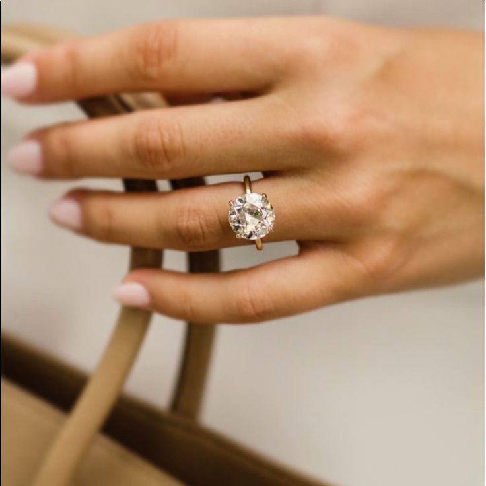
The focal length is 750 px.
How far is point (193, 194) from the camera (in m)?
0.201
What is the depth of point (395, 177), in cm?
20.4
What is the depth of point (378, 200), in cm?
20.2
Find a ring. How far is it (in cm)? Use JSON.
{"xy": [251, 215], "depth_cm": 19.3}
